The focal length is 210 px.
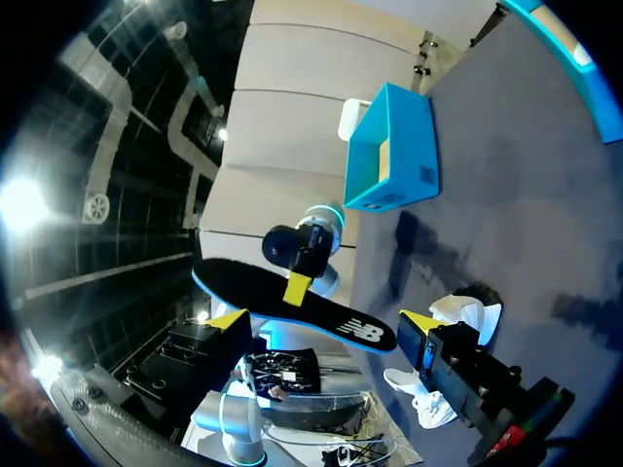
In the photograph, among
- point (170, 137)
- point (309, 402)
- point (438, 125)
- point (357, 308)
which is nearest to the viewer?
point (438, 125)

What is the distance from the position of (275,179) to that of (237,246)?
72.0 centimetres

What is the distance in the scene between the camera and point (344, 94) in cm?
164.1

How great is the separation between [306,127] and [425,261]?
1777 millimetres

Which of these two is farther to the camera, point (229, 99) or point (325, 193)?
point (229, 99)

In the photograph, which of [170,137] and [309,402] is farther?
[170,137]

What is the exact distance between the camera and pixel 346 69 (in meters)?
1.477

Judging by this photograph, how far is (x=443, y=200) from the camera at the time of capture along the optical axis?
40.8 cm

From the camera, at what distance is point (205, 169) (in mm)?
4997

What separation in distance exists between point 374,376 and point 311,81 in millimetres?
2234

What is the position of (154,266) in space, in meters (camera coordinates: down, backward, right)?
(0.644, -3.633, -4.111)

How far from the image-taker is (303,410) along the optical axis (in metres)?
1.902

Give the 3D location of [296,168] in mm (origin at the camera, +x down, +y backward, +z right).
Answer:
(-693, -1918, -283)

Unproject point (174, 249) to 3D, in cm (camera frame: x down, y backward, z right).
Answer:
(27.1, -437.5, -399.3)

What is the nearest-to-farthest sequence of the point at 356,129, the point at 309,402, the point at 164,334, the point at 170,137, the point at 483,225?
the point at 483,225 < the point at 356,129 < the point at 309,402 < the point at 170,137 < the point at 164,334

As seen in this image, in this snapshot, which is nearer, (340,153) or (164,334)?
(340,153)

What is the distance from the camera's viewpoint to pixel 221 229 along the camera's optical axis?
1.579 metres

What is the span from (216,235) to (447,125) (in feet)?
5.681

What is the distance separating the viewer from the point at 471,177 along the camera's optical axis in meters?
0.318

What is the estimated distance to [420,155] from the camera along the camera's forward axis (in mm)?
413

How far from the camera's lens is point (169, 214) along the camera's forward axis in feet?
13.199

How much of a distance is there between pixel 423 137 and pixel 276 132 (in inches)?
66.63

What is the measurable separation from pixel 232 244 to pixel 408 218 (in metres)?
1.500
